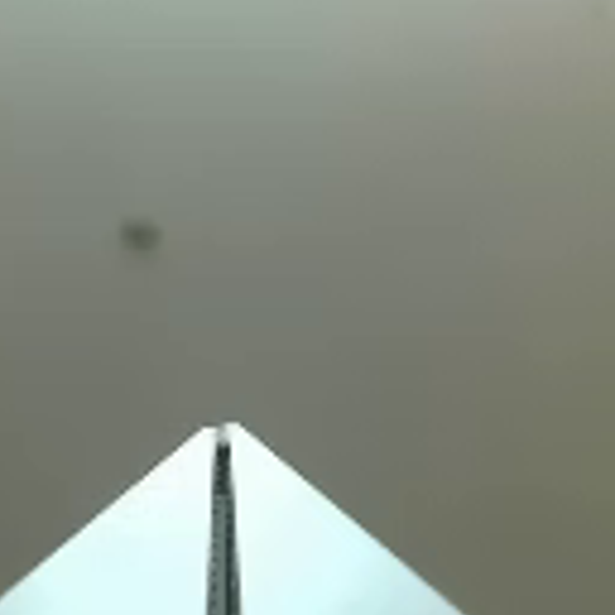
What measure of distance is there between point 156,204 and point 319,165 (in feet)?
0.318

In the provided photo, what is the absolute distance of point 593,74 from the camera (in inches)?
28.17

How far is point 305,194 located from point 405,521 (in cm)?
19.6

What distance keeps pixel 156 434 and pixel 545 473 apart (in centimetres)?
19.1

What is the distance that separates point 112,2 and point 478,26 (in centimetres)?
22.9

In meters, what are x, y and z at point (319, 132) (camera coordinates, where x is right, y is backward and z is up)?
(0.007, -0.675, 0.103)

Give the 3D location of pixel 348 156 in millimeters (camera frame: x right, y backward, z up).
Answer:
(23, -668, 87)

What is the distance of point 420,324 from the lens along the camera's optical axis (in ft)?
2.019

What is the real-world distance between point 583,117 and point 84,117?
295mm

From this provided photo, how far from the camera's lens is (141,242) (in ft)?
2.054

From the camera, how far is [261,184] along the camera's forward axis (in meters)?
0.652

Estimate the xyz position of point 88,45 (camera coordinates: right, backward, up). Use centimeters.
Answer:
(-13.3, -69.5, 16.1)

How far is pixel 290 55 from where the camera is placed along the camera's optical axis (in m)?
0.703

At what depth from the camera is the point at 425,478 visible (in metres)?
0.571

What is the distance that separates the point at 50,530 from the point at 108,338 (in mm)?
106

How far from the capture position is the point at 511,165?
67.4 centimetres

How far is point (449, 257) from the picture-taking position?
0.639 metres

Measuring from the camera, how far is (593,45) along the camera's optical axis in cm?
72.8
